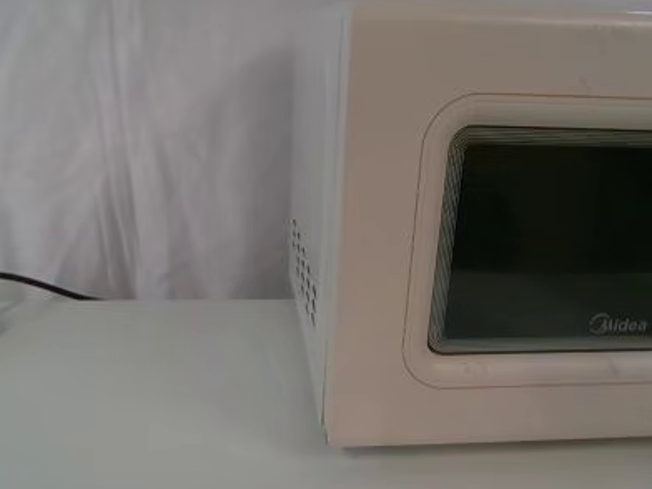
<question>Estimate the true distance between the spot at 506,64 and the spot at 444,409. Answer in a sentence.</question>
<answer>Taking depth into account, the spot at 506,64 and the spot at 444,409 are 189 mm apart.</answer>
<question>Give me the range from the camera to the spot at 283,474. Answer in a sentence.</question>
<answer>From where the picture was taken, the spot at 283,474 is about 370 mm away.</answer>
<question>farther from camera: the spot at 444,409 than the spot at 266,12?</question>
<answer>No</answer>
